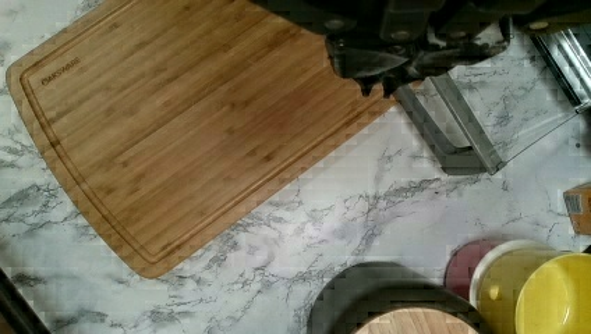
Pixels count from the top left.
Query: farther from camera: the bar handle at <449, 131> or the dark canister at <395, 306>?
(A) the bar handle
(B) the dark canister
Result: A
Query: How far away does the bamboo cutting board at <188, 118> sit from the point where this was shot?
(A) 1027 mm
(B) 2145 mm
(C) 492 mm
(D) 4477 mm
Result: C
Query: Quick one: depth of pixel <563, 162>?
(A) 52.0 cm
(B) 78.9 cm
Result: A
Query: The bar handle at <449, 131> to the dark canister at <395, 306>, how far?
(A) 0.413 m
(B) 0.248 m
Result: B
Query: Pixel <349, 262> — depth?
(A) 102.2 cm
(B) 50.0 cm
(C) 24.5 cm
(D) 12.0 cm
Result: B
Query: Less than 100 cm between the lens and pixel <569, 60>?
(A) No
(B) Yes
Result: B
